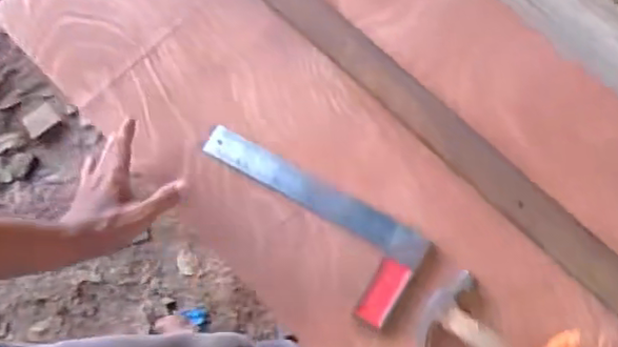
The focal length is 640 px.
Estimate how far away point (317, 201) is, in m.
0.76
